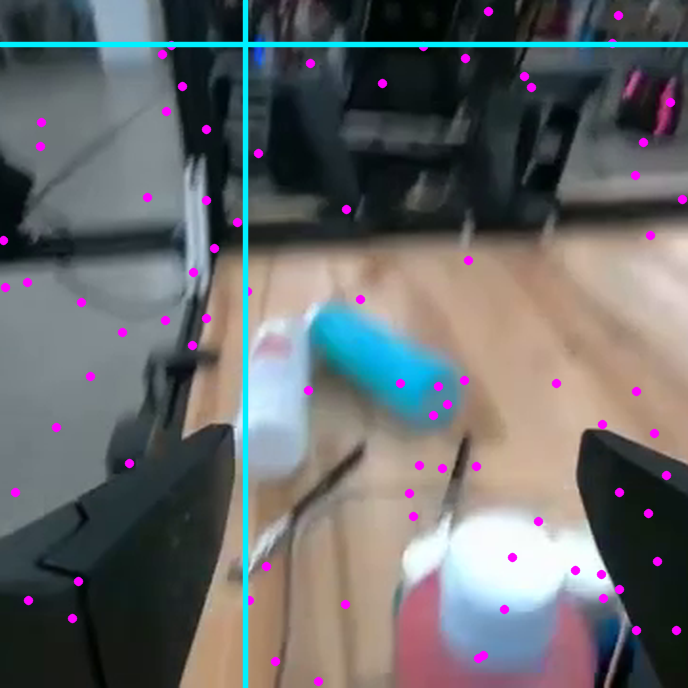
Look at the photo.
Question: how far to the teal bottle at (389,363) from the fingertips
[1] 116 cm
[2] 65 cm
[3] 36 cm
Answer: [3]

